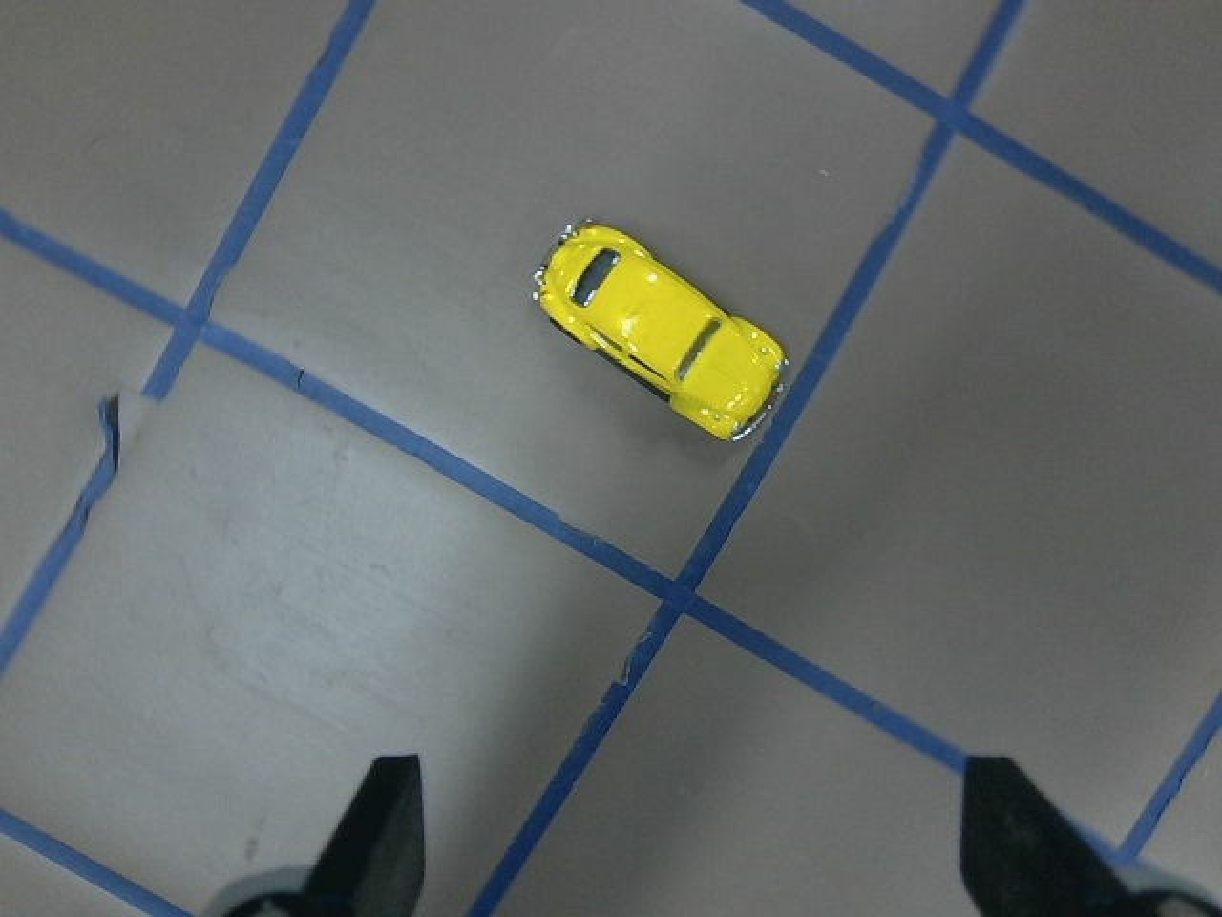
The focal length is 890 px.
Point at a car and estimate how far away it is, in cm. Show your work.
Location: (604, 291)
Opposite edges: (549, 251), (773, 408)
Span in pixels = √((773 − 549)² + (408 − 251)²) = 274 px
Real span ≈ 11.6 cm
Depth = focal length × real span ÷ span in pixels = 890 × 11.6 ÷ 274 = 37.7 cm
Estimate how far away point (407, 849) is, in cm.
13.7
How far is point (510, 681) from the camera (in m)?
0.396
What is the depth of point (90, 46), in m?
0.372
